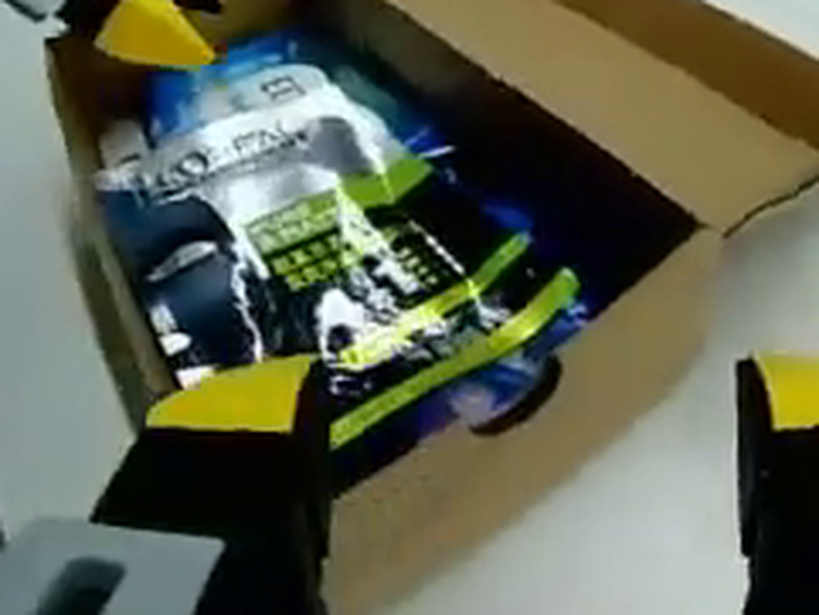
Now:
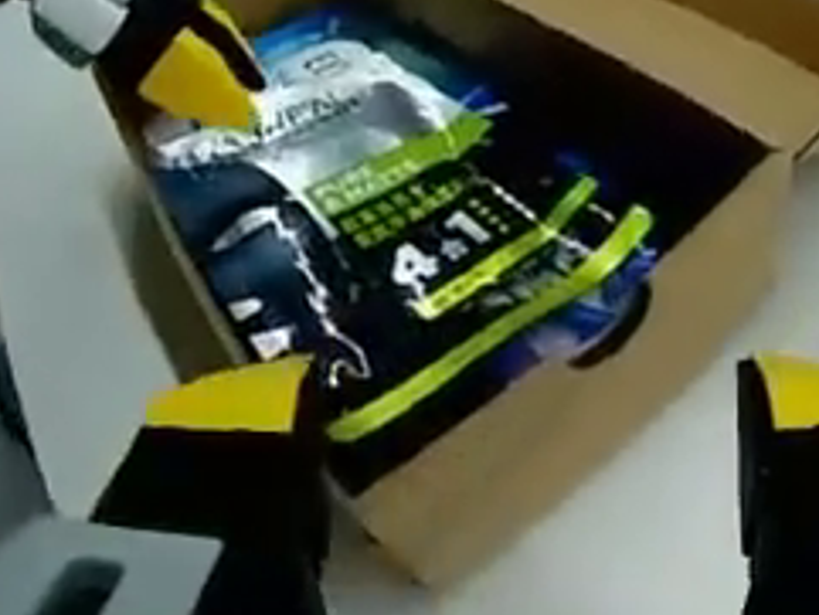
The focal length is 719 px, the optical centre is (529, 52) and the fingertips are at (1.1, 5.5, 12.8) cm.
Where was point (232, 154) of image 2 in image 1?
[178, 183]
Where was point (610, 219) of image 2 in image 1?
[536, 280]
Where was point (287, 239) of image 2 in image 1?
[222, 273]
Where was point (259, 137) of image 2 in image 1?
[206, 166]
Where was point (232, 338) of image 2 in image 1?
[160, 373]
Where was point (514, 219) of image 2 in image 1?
[443, 271]
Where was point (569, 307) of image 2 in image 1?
[489, 367]
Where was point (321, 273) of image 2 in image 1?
[251, 312]
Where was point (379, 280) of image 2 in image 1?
[304, 325]
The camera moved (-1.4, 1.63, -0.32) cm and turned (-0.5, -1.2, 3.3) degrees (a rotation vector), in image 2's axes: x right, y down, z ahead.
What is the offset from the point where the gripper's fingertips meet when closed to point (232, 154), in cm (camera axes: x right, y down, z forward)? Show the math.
Same point in image 1: (178, 183)
Lens distortion: too large to triangulate
Estimated depth ≈ 25.7 cm
Right of the camera ≈ -11.4 cm
Down from the camera ≈ 3.9 cm
From the fingertips = (right, down, depth) − fingertips = (-11.4, 3.9, 25.7) − (1.1, 5.5, 12.8) = (-12.5, -1.6, 12.9) cm
Is that point where the fingertips would close? no
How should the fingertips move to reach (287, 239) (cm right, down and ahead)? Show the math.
Same point in image 1: (222, 273)
Lens distortion: too large to triangulate
Estimated depth ≈ 21.6 cm
Right of the camera ≈ -7.8 cm
Down from the camera ≈ 6.0 cm
From the fingertips = (right, down, depth) − fingertips = (-7.8, 6.0, 21.6) − (1.1, 5.5, 12.8) = (-8.9, 0.5, 8.8) cm
Is that point where the fingertips would close? no
